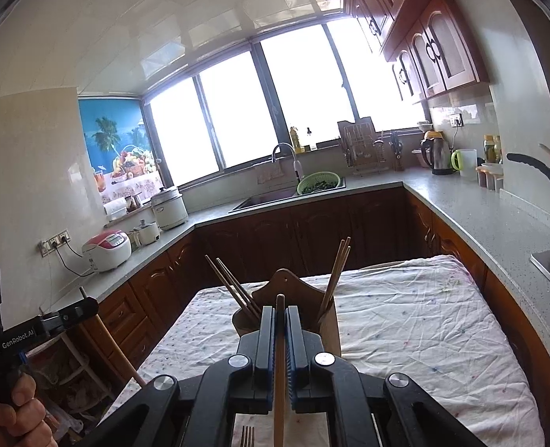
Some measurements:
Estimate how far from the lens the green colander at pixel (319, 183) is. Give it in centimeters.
Looks like 170.3 centimeters.

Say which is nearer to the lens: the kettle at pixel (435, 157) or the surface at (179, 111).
the kettle at pixel (435, 157)

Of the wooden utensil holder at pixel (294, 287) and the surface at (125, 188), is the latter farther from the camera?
Yes.

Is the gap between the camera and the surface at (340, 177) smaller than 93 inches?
Yes.

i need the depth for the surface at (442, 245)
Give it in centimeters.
About 76.5 centimeters from the camera.

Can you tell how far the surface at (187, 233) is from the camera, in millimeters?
It's about 1618 millimeters away.

